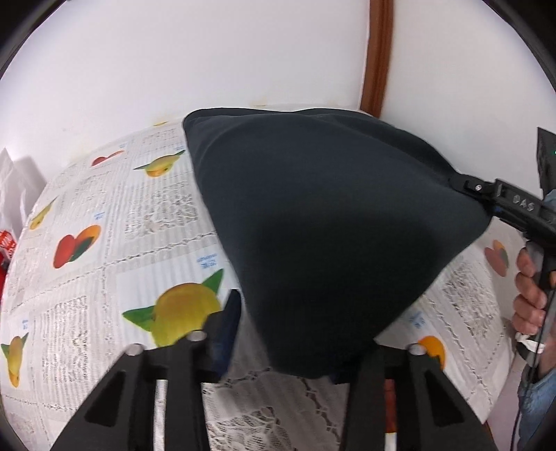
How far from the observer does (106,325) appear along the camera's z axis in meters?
0.117

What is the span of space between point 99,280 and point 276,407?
0.173 m

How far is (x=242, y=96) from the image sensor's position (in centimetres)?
44.3

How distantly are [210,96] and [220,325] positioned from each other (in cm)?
51.1

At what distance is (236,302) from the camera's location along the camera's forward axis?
4.28 inches

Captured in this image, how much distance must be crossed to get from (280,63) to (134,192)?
0.471 m

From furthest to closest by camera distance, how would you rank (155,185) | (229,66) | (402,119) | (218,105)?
(402,119) > (218,105) > (229,66) > (155,185)

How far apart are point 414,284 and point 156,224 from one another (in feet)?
0.691

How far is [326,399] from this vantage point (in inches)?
3.84

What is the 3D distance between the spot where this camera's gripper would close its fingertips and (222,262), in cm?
5.3

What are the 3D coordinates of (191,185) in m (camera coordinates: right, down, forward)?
(-0.096, -0.062, 0.230)

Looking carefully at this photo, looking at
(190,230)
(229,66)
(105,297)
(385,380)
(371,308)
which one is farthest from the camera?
(229,66)

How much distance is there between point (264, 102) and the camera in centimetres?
47.7

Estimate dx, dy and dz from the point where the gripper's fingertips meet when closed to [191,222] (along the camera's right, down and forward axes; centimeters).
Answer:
(-7.6, -5.0, 5.9)

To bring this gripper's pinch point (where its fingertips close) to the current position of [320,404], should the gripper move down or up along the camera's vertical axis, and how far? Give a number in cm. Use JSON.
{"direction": "down", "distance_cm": 6.1}

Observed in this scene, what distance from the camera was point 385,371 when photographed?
62mm

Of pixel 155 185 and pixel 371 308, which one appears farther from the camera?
pixel 155 185

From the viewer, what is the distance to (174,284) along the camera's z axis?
0.146 meters

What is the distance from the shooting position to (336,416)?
8.9cm

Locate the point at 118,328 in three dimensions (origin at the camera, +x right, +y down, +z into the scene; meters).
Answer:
(-0.114, 0.066, 0.118)

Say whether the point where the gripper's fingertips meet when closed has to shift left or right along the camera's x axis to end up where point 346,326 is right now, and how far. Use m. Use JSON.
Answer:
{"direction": "right", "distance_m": 0.031}

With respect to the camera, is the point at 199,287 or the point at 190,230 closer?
the point at 199,287

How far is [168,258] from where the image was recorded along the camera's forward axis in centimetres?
16.3

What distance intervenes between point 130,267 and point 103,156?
32.8 cm

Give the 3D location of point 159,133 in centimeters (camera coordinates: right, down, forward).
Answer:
(-23.4, -21.6, 35.5)

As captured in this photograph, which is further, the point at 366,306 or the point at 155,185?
the point at 155,185

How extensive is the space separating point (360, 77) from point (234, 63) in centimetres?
41.7
